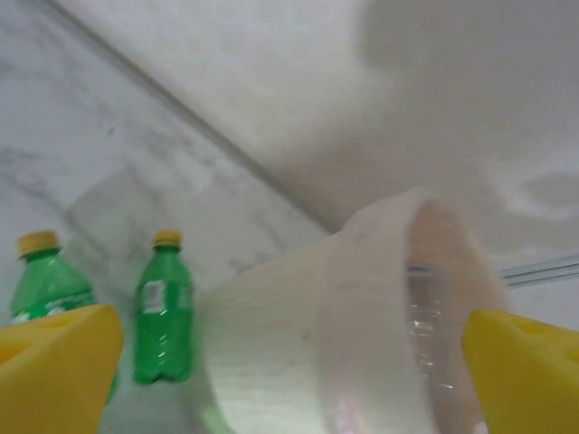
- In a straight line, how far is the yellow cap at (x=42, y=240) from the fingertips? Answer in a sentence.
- Right now, the yellow cap at (x=42, y=240) is 30.4 cm from the gripper tips.
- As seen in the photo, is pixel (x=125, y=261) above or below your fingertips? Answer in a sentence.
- Pixel (x=125, y=261) appears above the fingertips in the photo.
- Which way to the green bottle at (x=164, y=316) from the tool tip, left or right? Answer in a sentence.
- In this image, the green bottle at (x=164, y=316) sits on the gripper's left.
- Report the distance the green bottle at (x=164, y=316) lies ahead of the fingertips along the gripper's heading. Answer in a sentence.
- In the pointing direction, the distance still to close between the jaws and the green bottle at (x=164, y=316) is 18.8 cm.
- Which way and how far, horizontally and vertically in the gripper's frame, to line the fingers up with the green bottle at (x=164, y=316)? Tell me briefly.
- It's 12.9 cm left and 19.0 cm down.
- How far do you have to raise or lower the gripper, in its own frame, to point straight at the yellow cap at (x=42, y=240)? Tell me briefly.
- Move the gripper 9.8 cm down.
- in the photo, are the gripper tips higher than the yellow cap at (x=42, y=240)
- No.
